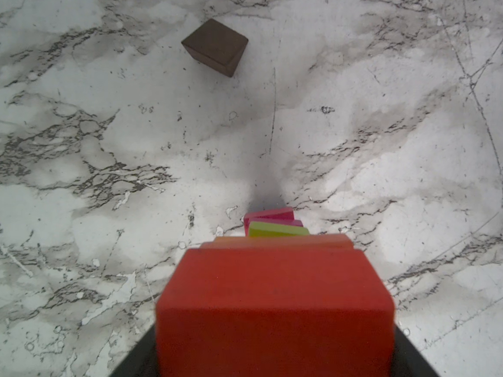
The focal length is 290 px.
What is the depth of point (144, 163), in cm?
19.7
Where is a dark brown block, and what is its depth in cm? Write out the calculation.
Location: (214, 46)
Endpoints: (192, 33), (240, 59)
Size in pixels = sqrt((240 - 192)**2 + (59 - 33)**2) = 55 px
True size ~ 3.2 cm
Distance from the camera = focal length * true size / size in pixels = 290 * 3.2 / 55 = 16.9 cm
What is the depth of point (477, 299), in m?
0.203
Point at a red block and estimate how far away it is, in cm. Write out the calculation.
Location: (274, 287)
Endpoints: (155, 322), (394, 322)
Size in pixels = 394 - 155 = 239 px
True size ~ 5.8 cm
Distance from the camera = focal length * true size / size in pixels = 290 * 5.8 / 239 = 7.0 cm
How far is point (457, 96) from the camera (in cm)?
19.9
